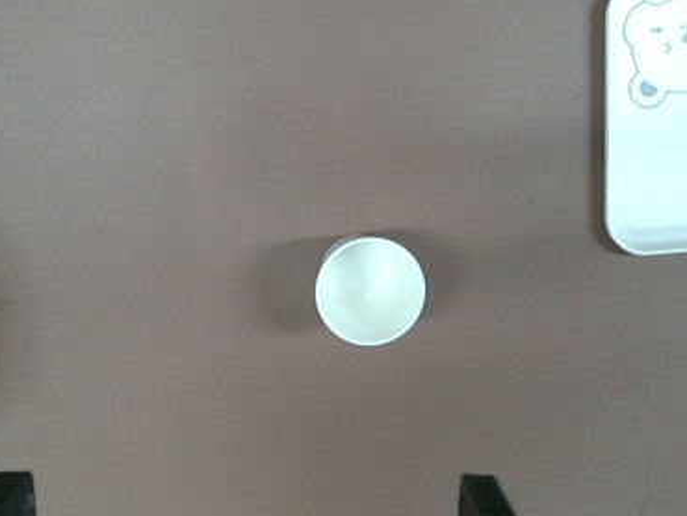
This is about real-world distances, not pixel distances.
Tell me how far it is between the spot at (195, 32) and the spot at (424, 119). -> roughly 191 mm
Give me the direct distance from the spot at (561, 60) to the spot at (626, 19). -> It's about 57 mm.
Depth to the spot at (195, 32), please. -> Estimated at 545 mm.
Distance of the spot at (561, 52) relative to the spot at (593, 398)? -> Looks like 290 mm.
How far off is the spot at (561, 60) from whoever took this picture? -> It's 576 mm away.
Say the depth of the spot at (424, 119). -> Close to 575 mm.
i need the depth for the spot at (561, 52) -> Its depth is about 575 mm.
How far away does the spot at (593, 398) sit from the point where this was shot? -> I'd estimate 631 mm.
